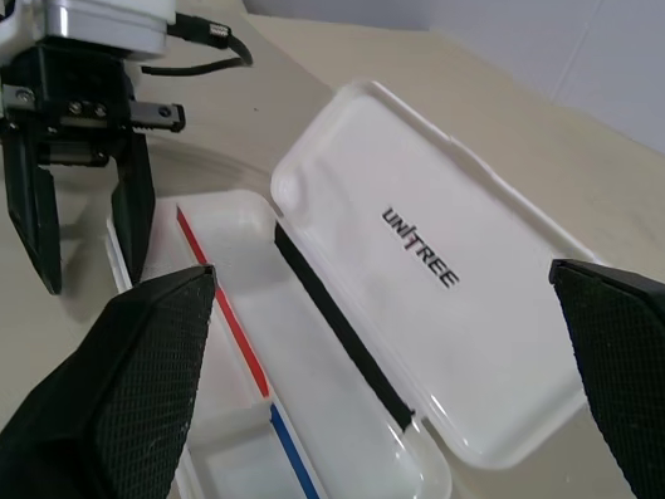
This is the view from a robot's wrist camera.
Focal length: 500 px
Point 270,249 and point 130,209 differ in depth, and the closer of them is point 130,209.
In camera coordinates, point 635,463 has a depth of 0.07 m.
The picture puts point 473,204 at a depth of 0.21 m.
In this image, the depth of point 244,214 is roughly 0.29 m.
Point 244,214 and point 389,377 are 0.13 m apart.
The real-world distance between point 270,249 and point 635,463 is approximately 0.23 m.
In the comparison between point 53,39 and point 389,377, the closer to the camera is point 53,39.
